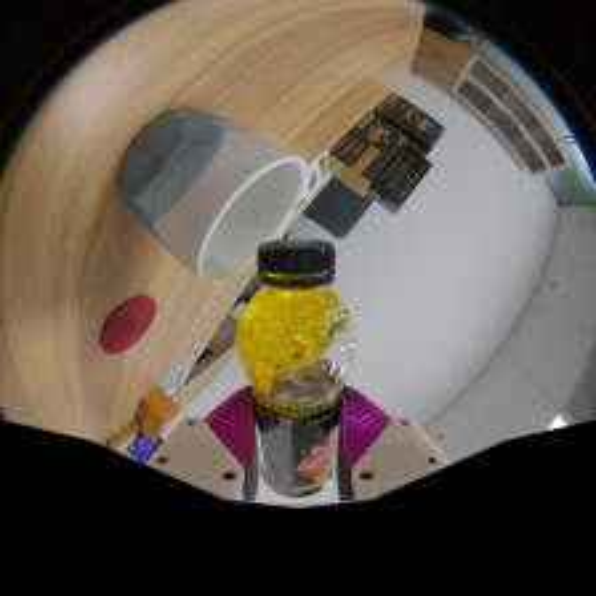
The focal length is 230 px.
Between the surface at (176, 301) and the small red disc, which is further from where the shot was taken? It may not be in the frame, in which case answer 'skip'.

the surface at (176, 301)

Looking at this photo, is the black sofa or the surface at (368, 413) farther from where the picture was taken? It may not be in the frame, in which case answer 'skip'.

skip

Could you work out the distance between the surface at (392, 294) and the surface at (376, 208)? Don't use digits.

six hundred twenty-two millimetres

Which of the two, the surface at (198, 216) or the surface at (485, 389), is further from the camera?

the surface at (485, 389)

